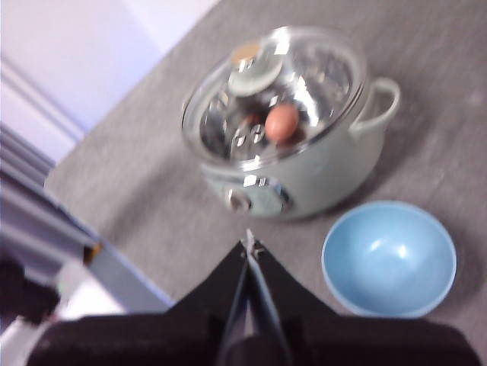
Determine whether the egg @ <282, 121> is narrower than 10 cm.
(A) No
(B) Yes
B
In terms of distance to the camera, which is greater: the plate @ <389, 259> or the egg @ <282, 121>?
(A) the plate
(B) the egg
B
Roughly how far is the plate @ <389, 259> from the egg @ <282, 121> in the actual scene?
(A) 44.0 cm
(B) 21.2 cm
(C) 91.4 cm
B
